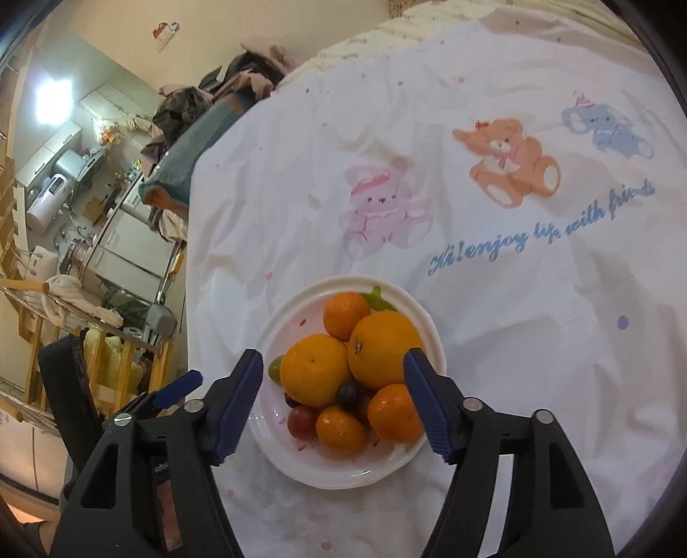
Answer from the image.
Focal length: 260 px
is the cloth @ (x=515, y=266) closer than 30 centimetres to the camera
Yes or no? yes
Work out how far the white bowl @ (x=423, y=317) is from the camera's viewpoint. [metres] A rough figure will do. 0.20 metres
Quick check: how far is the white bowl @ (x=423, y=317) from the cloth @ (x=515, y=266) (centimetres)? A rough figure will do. 9 centimetres
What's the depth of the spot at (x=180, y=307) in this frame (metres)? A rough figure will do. 1.75 metres
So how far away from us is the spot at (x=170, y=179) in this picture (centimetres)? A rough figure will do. 42 centimetres
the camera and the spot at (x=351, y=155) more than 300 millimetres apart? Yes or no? yes
